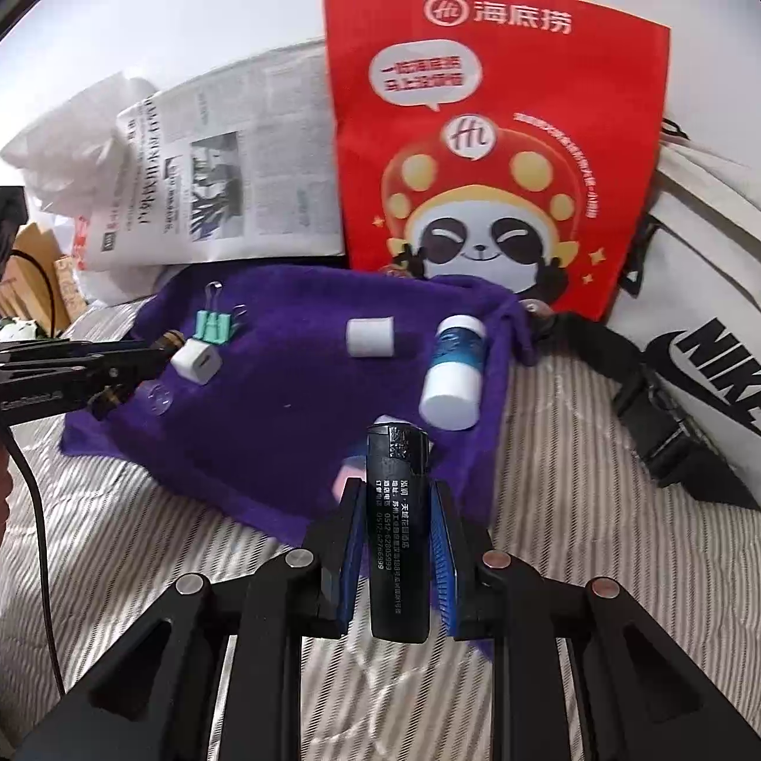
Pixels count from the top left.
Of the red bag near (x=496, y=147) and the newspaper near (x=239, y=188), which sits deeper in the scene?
the newspaper

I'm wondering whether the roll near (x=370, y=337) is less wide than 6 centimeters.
yes

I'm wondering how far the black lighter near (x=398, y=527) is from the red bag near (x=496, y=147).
about 23.3 centimeters

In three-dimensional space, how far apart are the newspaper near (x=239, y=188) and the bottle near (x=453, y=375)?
about 25.5 centimeters

